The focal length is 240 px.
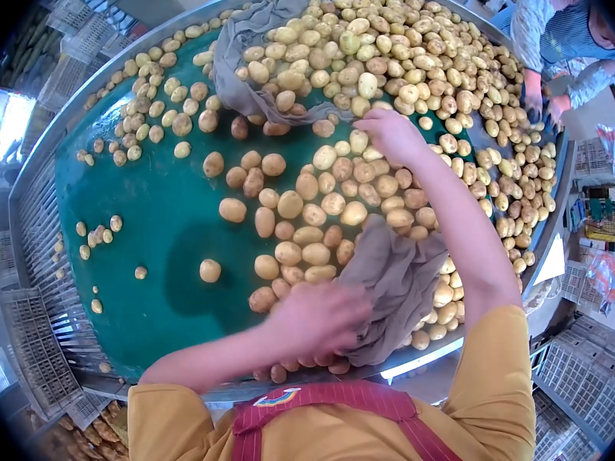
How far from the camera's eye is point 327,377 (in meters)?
0.437

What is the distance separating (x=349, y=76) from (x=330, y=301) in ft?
1.306

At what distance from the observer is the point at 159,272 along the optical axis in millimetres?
479

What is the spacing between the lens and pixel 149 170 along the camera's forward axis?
0.460m

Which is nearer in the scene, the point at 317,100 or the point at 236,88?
the point at 236,88

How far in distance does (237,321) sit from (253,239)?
0.189 m

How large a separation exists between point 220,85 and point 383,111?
12.70 inches

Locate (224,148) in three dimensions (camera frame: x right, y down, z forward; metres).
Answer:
(-0.176, -0.173, 0.455)

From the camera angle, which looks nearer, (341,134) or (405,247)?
(405,247)

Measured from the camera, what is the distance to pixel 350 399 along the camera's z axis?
0.280 metres

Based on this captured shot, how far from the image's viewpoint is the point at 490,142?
437 millimetres

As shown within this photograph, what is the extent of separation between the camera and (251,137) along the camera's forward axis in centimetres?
45.4

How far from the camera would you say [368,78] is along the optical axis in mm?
372

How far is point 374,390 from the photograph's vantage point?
0.971 ft

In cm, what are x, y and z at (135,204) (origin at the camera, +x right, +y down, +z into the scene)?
(-43.0, -6.7, 47.1)

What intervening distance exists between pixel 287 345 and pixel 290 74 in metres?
0.445

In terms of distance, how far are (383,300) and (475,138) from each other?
1.473 ft

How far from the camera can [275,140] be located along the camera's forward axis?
0.453 metres

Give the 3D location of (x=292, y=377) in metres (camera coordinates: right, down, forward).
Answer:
(-0.036, 0.332, 0.458)

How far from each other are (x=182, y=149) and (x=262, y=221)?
24.0 cm
